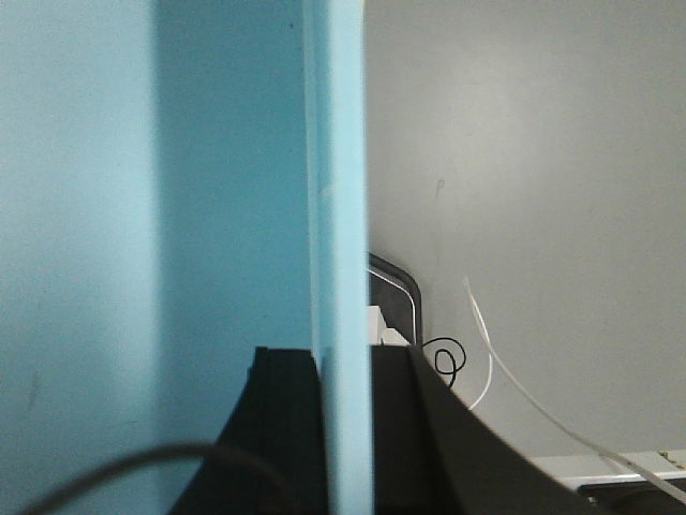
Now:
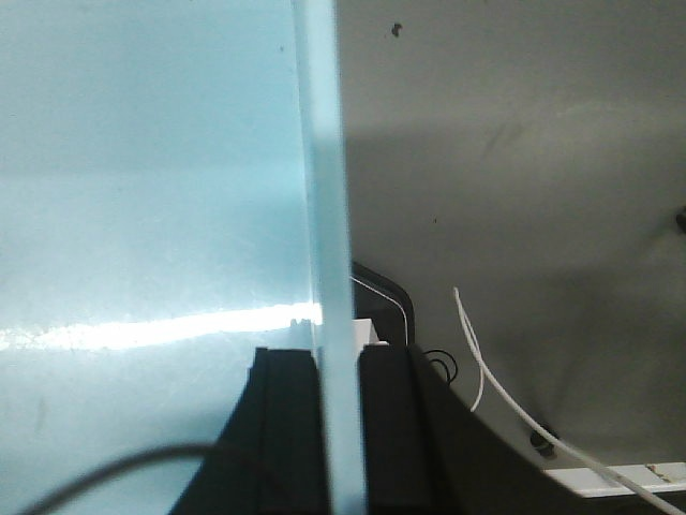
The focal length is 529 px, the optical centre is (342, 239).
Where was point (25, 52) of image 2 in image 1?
[42, 48]
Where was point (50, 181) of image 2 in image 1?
[69, 168]
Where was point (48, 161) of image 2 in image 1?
[66, 149]
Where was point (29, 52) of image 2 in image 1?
[46, 48]
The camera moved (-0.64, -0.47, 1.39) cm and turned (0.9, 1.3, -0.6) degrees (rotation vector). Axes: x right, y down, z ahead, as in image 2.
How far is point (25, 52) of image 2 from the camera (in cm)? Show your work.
In image 1: (42, 48)
Lens distortion: small
With the camera's turn undone = (42, 48) rotated by (-0.9, -1.3, 0.6) degrees = (30, 52)
Shift in x = 30 - 25 = 5 px, too small to triangulate
Depth by eye ~ 19.6 cm
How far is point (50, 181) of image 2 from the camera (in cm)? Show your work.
In image 1: (69, 168)
Lens distortion: small
With the camera's turn undone = (69, 168) rotated by (-0.9, -1.3, 0.6) degrees = (55, 173)
Shift in y = 173 - 181 = -8 px, too small to triangulate
Depth by eye ~ 18.4 cm
